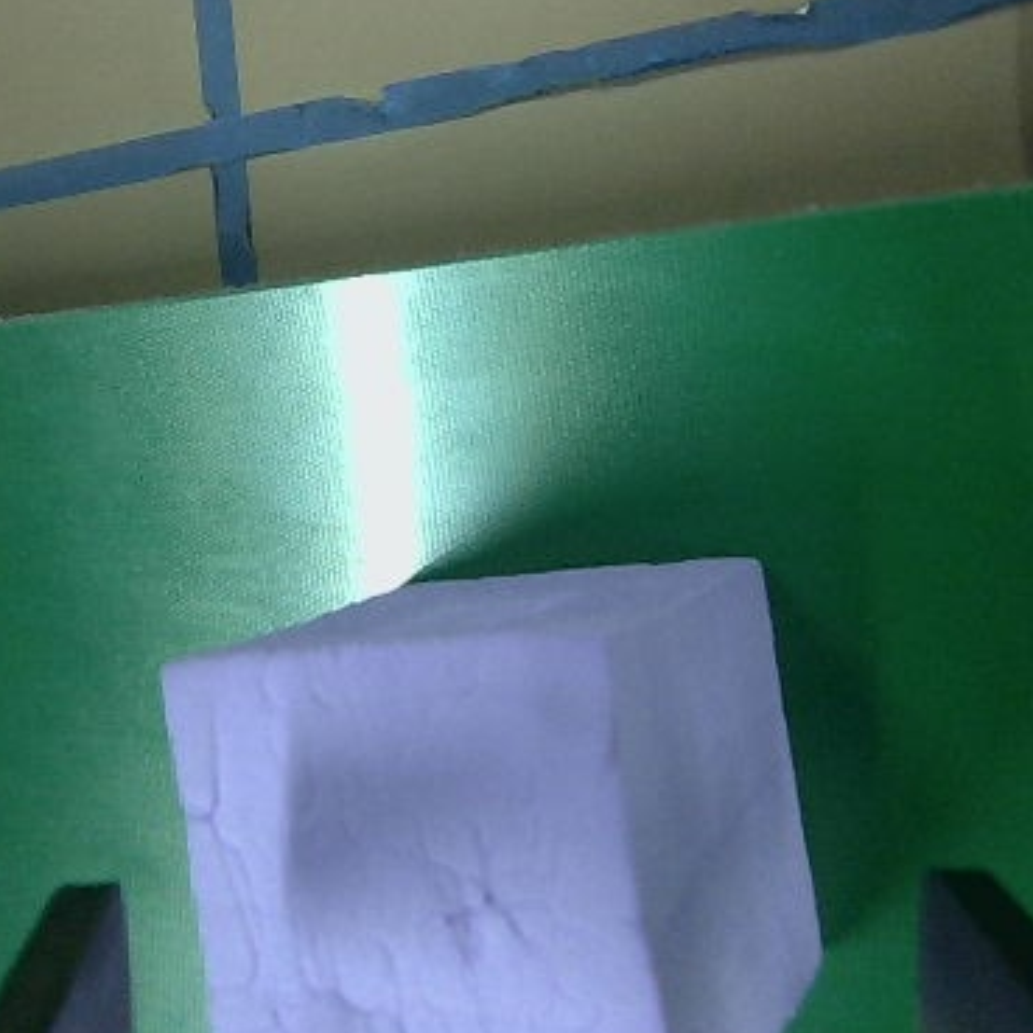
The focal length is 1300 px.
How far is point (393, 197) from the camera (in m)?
0.280
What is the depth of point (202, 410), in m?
0.221
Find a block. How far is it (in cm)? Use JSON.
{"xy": [502, 866], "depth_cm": 13.5}
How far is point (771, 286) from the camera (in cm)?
17.6
